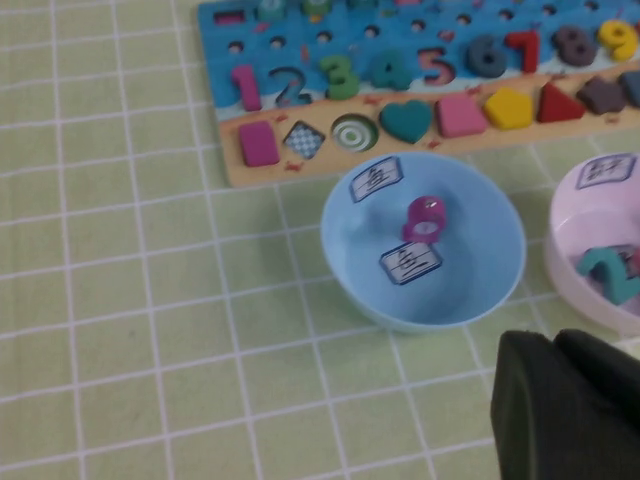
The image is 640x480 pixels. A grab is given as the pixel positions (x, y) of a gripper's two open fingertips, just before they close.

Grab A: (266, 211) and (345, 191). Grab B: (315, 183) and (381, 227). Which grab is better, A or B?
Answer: B

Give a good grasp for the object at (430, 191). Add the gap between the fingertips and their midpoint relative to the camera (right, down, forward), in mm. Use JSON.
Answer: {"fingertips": [[467, 273], [525, 294]], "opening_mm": 36, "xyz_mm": [107, 23, 372]}

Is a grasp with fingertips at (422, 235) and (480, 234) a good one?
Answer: No

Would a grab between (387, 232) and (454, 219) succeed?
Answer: Yes

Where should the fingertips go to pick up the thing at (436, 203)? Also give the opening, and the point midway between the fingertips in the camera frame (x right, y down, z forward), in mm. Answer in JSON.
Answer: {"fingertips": [[393, 227], [451, 230]], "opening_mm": 38, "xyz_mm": [66, -11, 397]}

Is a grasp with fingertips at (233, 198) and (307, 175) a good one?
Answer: No

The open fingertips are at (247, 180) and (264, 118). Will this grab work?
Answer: Yes

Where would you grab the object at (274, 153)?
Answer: [[225, 154], [292, 143]]

